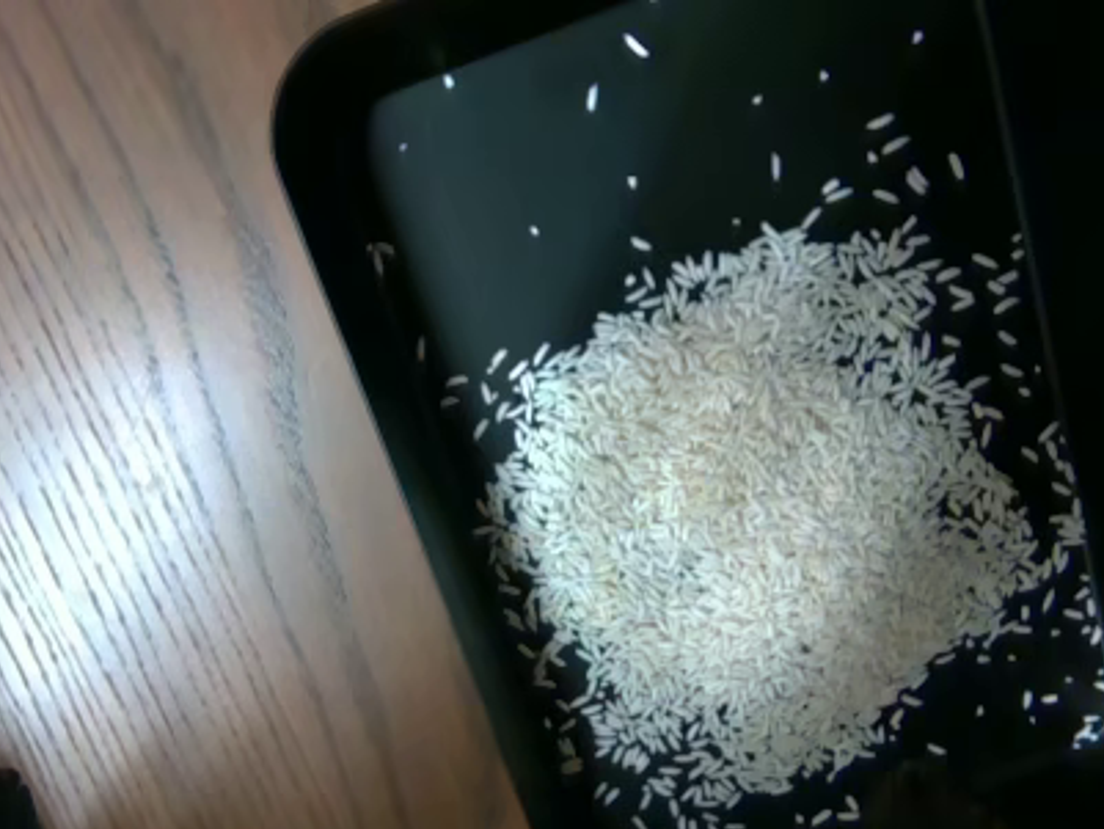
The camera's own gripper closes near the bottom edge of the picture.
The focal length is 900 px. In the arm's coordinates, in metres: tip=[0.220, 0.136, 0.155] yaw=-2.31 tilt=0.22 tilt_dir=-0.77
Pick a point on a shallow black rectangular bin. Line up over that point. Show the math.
Shallow black rectangular bin: at (1025, 84)
Going straight down, the gripper lands at: (441, 481)
Gap right in the image: about 0.145 m
Gap up in the image: about 0.104 m
Image right, in the arm's axes = (cos(yaw), sin(yaw)) = (cos(-2.31), sin(-2.31)) = (-0.674, -0.739)
Image up, in the arm's axes = (-sin(yaw), cos(yaw)) = (0.739, -0.674)
Move = gap right * image right + gap up * image up = 0.145 * (-0.674, -0.739) + 0.104 * (0.739, -0.674) = (-0.021, -0.177) m
Goal = tip + move = (0.220, 0.136) + (-0.021, -0.177) = (0.199, -0.041) m
Distance to move = sqrt((-0.021)^2 + (-0.177)^2) = 0.178 m
Lined up already (within 0.02 m)? 0.178 >= 0.02, so no
